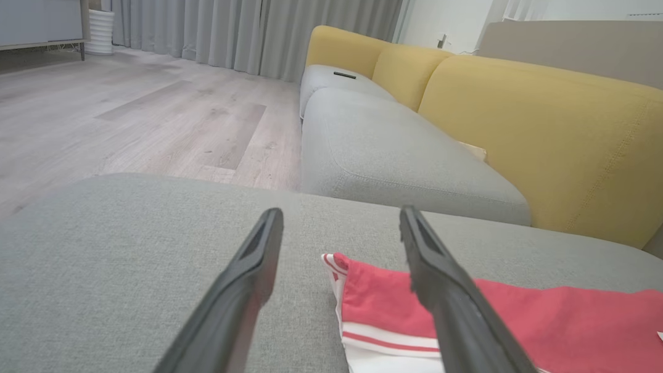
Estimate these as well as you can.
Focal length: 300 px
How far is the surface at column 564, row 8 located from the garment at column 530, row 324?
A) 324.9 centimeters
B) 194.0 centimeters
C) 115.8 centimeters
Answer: B
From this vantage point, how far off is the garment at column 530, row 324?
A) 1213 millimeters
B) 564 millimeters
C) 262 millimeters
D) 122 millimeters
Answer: C
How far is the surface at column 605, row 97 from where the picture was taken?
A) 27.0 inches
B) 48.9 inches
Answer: A
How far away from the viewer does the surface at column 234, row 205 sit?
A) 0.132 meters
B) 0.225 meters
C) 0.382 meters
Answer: C
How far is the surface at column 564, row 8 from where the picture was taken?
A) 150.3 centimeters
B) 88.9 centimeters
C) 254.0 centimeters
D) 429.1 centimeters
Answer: A
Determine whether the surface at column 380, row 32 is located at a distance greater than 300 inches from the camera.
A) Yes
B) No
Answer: B
